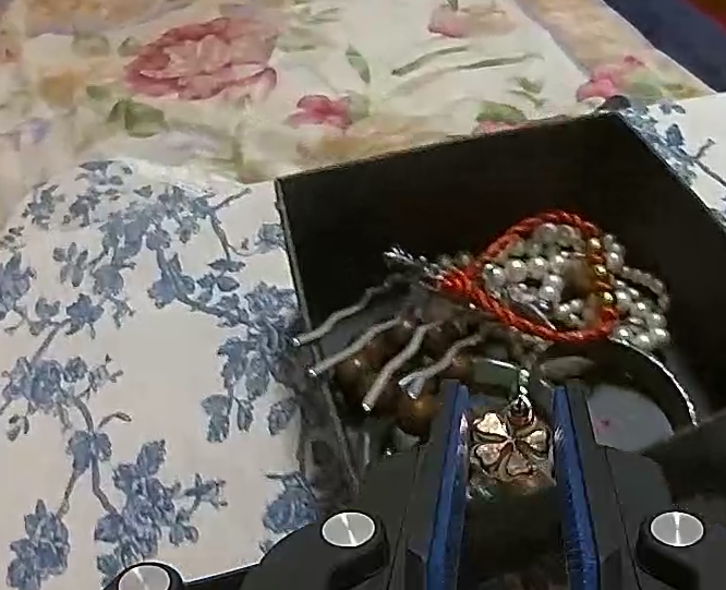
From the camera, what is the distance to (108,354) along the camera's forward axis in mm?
251

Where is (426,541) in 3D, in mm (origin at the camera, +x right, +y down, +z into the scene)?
(7, 32, 84)

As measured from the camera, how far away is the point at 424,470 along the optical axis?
0.320 ft

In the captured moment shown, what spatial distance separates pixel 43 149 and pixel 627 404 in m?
0.870

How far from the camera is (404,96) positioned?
2.879 feet

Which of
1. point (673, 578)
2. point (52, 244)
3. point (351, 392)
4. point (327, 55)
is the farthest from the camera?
point (327, 55)

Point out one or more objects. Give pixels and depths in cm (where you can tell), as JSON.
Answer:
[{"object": "black open box", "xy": [471, 158], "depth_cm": 22.9}, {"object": "flowered cover", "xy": [297, 38], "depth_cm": 103.5}, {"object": "red cord", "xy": [504, 305]}, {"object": "metal clover pendant", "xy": [511, 447], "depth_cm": 13.5}, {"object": "blue-flowered cloth", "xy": [79, 365], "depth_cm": 24.9}]

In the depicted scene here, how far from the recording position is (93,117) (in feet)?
2.989

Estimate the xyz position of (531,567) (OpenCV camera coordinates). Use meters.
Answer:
(0.046, 0.081, 0.181)

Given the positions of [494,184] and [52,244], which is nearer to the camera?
[494,184]

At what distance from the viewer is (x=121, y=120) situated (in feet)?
2.947

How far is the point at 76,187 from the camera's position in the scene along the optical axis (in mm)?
668

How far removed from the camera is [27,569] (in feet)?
0.633

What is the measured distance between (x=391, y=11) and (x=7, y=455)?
1.031 m

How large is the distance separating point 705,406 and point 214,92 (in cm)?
86.4

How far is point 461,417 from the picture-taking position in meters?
0.109

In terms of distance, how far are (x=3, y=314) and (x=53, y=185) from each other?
1.487 feet

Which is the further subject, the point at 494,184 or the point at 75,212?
the point at 75,212
